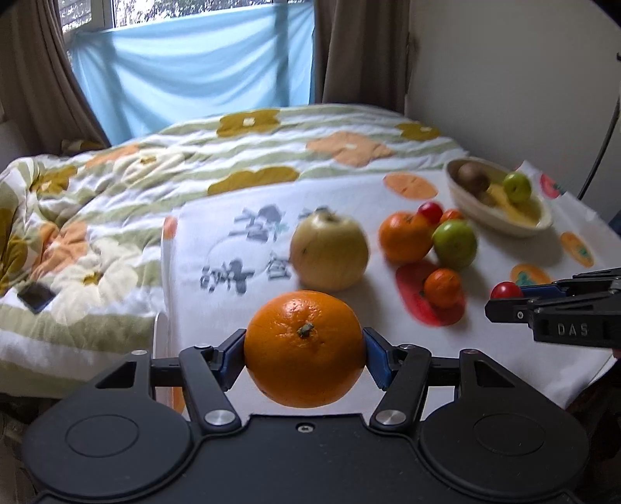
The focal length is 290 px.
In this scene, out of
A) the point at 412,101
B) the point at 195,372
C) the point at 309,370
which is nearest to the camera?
the point at 195,372

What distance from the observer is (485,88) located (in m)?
0.868

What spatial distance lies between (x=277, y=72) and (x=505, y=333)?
5.387 feet

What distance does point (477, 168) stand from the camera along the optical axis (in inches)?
15.38

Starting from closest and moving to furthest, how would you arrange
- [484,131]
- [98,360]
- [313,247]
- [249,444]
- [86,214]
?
[249,444]
[313,247]
[98,360]
[86,214]
[484,131]

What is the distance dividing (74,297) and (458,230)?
70.3 cm

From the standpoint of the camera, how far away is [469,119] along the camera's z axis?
1.031 metres

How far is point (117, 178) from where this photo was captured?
0.815 metres

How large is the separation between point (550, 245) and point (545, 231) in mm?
37

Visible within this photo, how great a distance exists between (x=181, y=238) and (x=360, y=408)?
0.270 meters

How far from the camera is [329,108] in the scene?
3.878ft

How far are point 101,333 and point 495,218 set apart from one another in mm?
671

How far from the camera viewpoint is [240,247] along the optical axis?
0.317 metres

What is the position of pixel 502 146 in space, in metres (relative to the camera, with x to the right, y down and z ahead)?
(0.812, -0.511, 0.918)

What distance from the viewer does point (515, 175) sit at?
36.9 cm

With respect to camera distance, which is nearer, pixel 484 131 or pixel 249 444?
pixel 249 444

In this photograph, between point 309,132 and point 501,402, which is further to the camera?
point 309,132

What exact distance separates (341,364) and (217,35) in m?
1.651

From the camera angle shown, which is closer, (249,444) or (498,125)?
(249,444)

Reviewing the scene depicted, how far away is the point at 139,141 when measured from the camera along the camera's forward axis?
99.2 cm

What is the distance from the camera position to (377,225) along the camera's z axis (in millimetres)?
346

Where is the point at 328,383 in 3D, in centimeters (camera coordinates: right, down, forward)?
(0.9, 4.8, 11.5)

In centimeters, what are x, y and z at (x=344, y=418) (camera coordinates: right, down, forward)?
(0.9, 3.6, 6.3)
